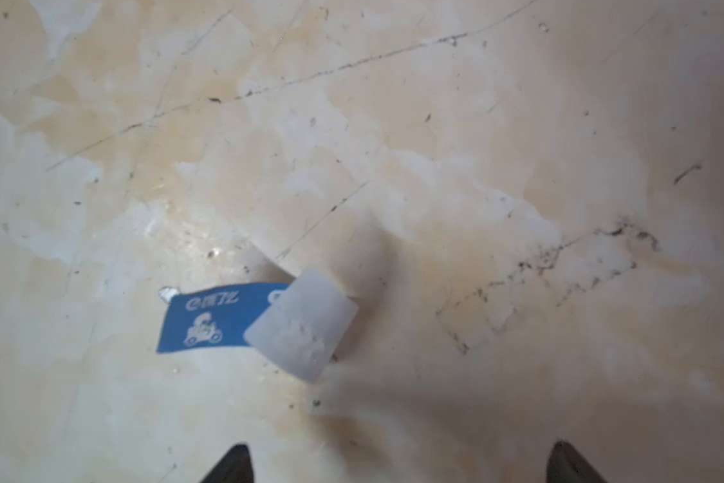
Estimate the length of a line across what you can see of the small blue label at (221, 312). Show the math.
Actual size ≈ 1.4 cm
Edge pixels: (219, 286), (224, 346)
Apparent size = √((224 − 219)² + (346 − 286)²) = 60 px
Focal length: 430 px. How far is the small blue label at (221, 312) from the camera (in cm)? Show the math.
Depth = focal length × actual size / apparent size = 430 × 1.4 / 60 = 10.0 cm
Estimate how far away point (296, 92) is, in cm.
11.9
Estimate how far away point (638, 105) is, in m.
0.11
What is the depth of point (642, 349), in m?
0.11
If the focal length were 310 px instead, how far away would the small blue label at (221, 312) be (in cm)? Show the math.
Depth = focal length × actual size / apparent size = 310 × 1.4 / 60 = 7.2 cm
